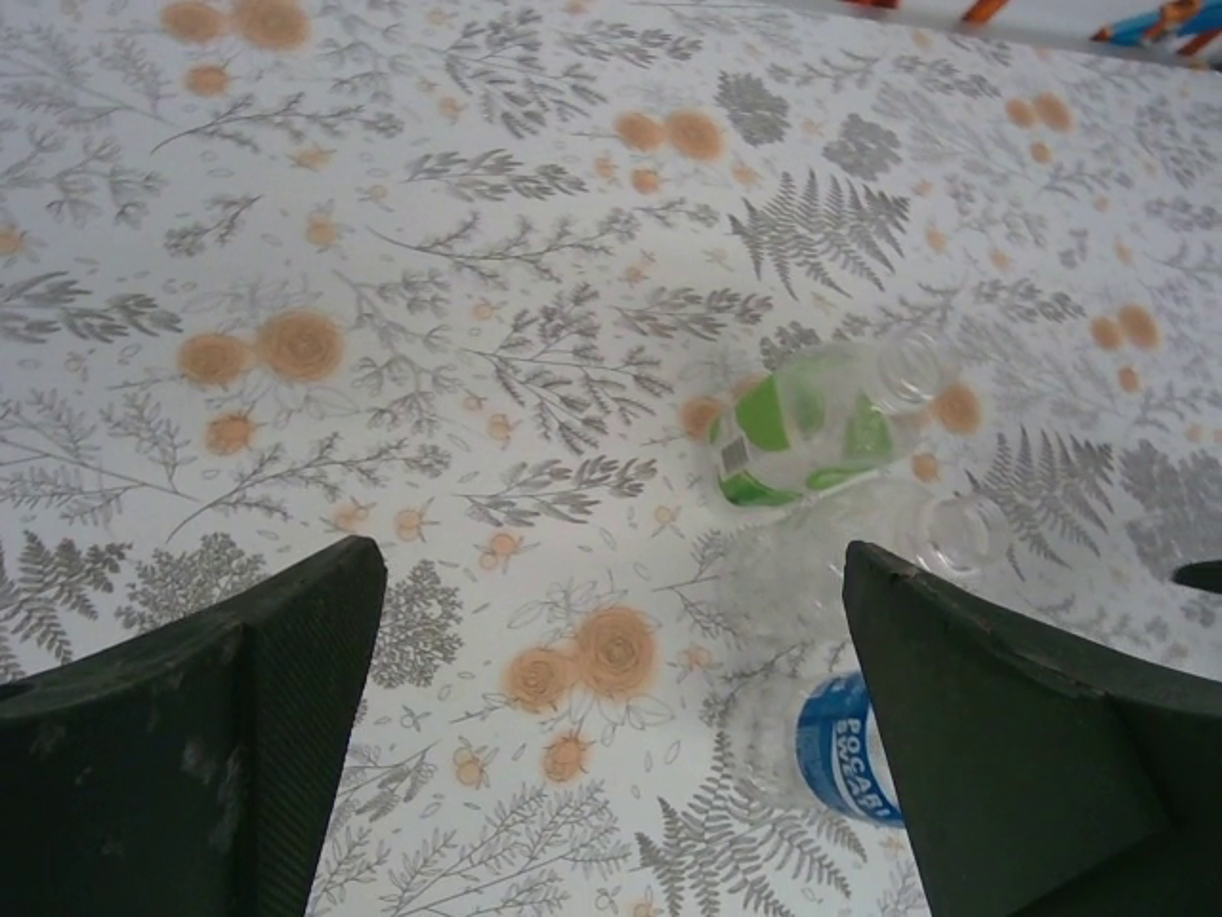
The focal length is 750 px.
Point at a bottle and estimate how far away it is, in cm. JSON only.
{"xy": [837, 411], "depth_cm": 31.5}
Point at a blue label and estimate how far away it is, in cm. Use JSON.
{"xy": [837, 765], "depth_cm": 29.7}
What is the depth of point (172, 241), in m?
0.371
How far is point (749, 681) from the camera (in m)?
0.396
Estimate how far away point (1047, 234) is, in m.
0.583
